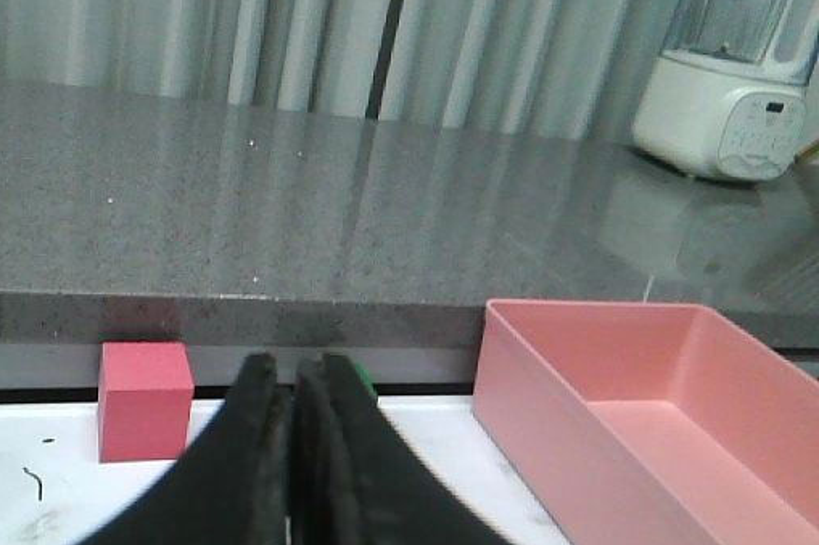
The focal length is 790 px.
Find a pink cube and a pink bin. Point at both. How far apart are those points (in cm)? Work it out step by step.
Pink cube: pixel (145, 394), depth ~ 54.0 cm
Pink bin: pixel (652, 423), depth ~ 72.6 cm
Gap in the image plane ~ 43.1 cm
Depth gap = 72.6 - 54.0 = 18.6 cm
Distance = sqrt(gap in the image plane**2 + depth gap**2) = sqrt(43.1**2 + 18.6**2) = 46.9 cm
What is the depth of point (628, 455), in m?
0.490
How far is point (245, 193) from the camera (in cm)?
83.8
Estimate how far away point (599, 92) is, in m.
1.358
